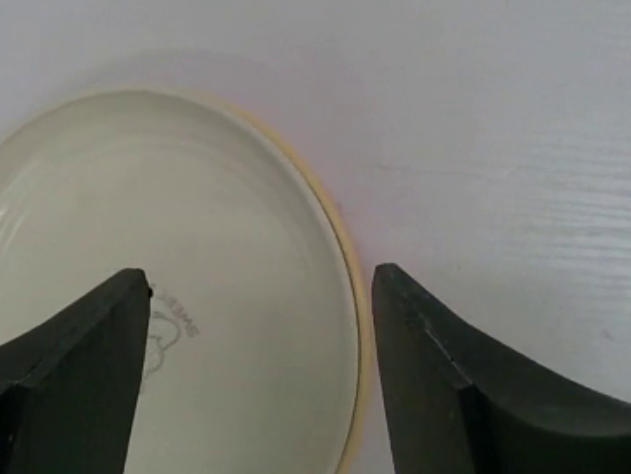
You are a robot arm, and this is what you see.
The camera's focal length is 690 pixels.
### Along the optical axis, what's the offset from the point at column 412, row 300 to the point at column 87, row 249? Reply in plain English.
Relative to the point at column 412, row 300, the point at column 87, row 249 is further back by 0.183 m.

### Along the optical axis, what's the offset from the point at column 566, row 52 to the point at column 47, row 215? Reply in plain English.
Relative to the point at column 566, row 52, the point at column 47, row 215 is further back by 0.058 m.

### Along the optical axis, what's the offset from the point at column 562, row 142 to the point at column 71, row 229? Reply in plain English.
Relative to the point at column 562, row 142, the point at column 71, row 229 is further back by 0.055 m.

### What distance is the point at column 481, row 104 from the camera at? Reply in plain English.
The point at column 481, row 104 is at a depth of 0.262 m.

